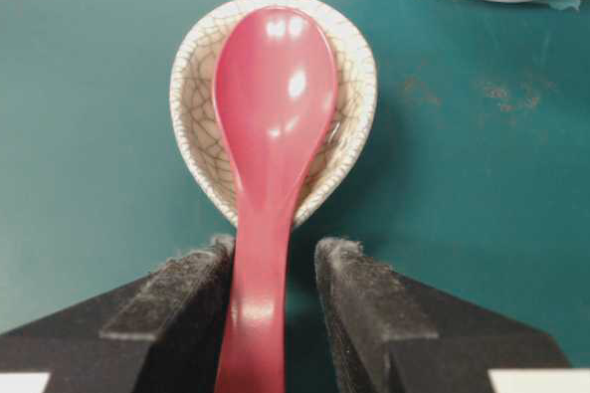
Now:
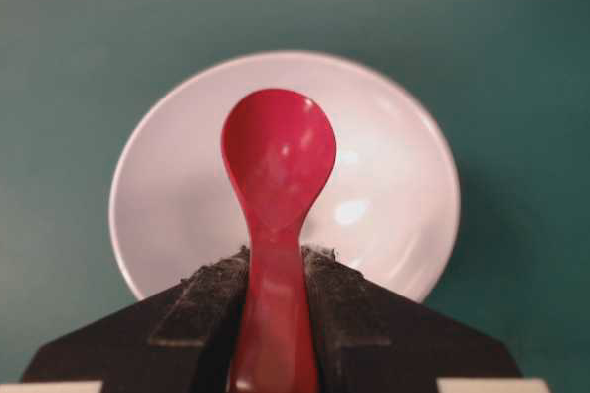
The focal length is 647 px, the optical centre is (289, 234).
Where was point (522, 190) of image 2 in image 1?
out of view
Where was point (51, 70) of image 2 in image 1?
out of view
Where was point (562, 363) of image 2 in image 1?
out of view
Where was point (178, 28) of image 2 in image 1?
out of view
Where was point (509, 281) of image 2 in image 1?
out of view
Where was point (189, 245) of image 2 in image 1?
out of view
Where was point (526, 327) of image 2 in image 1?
out of view
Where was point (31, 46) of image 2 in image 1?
out of view
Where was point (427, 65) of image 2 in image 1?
out of view
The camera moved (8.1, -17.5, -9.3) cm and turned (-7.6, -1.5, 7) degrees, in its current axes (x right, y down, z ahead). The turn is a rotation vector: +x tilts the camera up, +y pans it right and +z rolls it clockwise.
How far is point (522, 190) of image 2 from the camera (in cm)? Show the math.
Same point in image 1: out of view, so can't triangulate
Depth ≈ 35.7 cm
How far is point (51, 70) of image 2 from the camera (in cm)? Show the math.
Same point in image 1: out of view, so can't triangulate
Depth ≈ 40.5 cm
